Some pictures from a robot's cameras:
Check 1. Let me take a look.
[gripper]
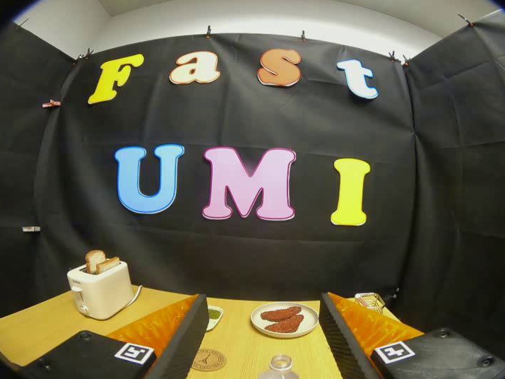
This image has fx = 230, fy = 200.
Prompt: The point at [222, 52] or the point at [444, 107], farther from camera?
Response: point at [222, 52]

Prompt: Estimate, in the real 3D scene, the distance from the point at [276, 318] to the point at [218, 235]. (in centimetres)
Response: 40.3

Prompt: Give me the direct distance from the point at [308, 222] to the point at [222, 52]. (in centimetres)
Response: 93.2

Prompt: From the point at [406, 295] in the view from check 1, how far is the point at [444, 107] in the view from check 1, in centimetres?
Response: 97.4

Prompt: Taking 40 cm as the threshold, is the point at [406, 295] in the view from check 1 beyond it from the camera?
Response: yes

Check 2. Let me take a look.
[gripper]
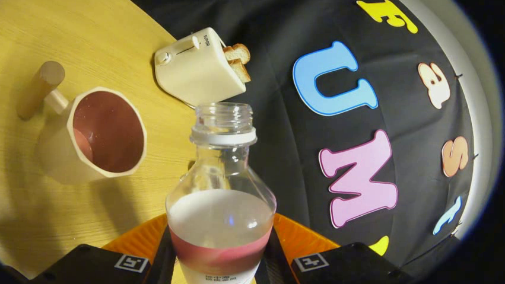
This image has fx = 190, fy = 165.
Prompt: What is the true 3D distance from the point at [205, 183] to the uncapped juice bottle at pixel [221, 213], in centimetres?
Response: 1.9

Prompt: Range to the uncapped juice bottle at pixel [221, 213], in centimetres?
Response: 8.8

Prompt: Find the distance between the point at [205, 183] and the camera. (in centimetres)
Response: 9.4

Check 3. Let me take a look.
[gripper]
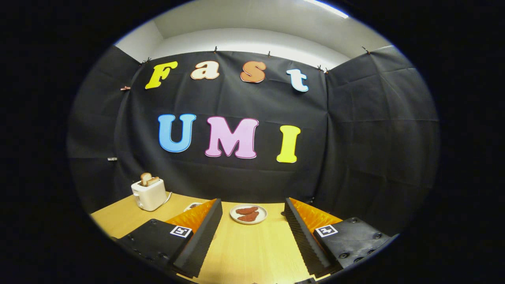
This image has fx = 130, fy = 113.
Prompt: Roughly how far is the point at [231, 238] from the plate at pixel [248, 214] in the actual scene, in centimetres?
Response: 20.7

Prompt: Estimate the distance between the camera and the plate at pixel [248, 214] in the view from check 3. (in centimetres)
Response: 58.1

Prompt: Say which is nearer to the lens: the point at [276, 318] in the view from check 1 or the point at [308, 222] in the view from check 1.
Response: point at [276, 318] in the view from check 1

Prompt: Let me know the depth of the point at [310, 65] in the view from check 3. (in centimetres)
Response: 88.5

